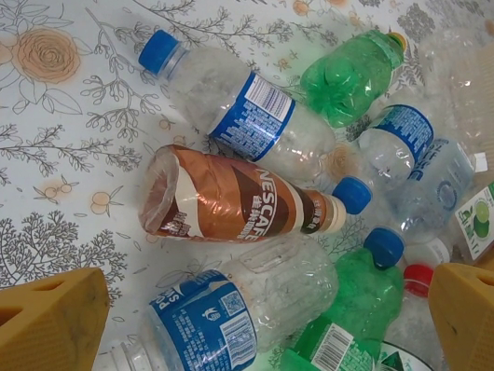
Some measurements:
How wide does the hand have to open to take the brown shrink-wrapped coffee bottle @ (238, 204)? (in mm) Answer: ~53 mm
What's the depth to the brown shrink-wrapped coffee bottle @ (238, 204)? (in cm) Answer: ~23.0 cm
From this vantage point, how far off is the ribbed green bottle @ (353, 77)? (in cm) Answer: ~29.6 cm
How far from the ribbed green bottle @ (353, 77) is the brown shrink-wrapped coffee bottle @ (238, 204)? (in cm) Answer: ~14.4 cm
